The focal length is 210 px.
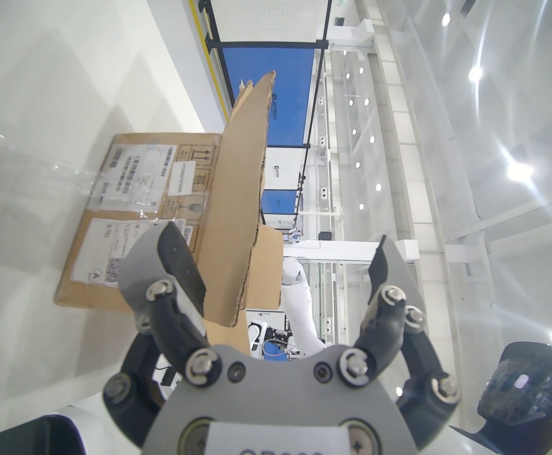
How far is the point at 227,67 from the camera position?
212.9 centimetres

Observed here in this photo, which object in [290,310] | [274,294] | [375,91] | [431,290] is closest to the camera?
[274,294]

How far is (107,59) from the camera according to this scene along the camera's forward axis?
0.253 m

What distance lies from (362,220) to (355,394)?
22.290 ft

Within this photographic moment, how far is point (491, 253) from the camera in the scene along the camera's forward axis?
391.9 cm

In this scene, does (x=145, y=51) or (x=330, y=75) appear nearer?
(x=145, y=51)

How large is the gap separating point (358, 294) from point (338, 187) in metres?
3.464

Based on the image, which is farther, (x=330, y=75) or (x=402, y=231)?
(x=330, y=75)

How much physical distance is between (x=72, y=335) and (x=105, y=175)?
204mm

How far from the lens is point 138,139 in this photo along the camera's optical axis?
0.924 feet

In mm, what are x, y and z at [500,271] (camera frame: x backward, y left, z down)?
(-3753, -4317, 868)

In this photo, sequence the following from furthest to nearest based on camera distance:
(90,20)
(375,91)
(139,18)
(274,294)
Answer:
(375,91), (274,294), (139,18), (90,20)

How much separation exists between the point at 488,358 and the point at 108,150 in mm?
6275

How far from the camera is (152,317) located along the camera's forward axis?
0.070 metres

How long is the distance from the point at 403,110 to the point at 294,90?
429.2 centimetres

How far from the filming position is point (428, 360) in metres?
0.068

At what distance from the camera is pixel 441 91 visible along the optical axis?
14.334 ft

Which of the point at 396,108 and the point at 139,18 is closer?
the point at 139,18

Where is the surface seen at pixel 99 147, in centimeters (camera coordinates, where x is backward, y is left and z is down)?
(-25.9, 24.1, -10.6)

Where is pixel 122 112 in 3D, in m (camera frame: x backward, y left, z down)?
(-0.291, 0.236, -0.170)

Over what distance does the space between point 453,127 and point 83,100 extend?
19.557 feet

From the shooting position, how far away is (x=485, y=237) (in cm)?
402.6

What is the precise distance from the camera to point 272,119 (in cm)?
276.1
